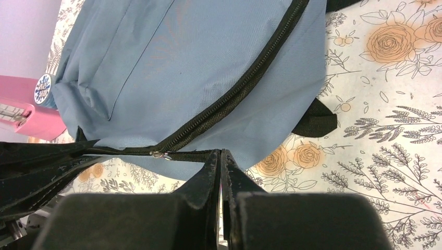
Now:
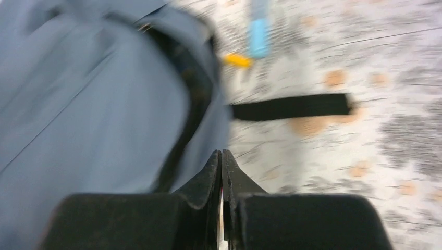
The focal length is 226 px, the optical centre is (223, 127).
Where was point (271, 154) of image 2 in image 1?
[345, 86]
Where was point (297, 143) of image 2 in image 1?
[378, 72]
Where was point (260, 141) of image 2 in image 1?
[333, 74]
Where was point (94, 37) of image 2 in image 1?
out of view
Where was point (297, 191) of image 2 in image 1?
[378, 123]
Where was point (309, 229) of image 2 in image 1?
on the gripper
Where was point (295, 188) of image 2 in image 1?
[375, 120]
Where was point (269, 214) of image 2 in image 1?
on the gripper
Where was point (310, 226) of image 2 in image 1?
on the gripper
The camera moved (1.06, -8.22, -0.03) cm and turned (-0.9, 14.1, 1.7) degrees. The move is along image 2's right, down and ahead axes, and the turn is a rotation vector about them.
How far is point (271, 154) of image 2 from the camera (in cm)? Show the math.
Match in image 1: (345, 86)
Lens distortion: small
With the camera's turn undone = (345, 86) rotated by (0.9, -14.1, -1.7) degrees = (280, 84)
Shift in y = 84 − 154 = -70 px
Pixels from centre = 84 − 127 = -43 px
Depth = (focal length × move down − pixels from centre × move ahead) ÷ shift = (226 × (-8.22) − (-43) × (-0.03)) ÷ (-70) = (-1857.72 − 1.29) ÷ (-70) = -1859.01 ÷ (-70) = 26.6 cm
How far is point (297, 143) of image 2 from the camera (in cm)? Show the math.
Match in image 1: (378, 72)
Lens distortion: small
With the camera's turn undone = (378, 72) rotated by (0.9, -14.1, -1.7) degrees = (306, 72)
Shift in y = 72 − 143 = -71 px
Pixels from centre = 72 − 127 = -55 px
Depth = (focal length × move down − pixels from centre × move ahead) ÷ shift = (226 × (-8.22) − (-55) × (-0.03)) ÷ (-71) = (-1857.72 − 1.65) ÷ (-71) = -1859.37 ÷ (-71) = 26.2 cm
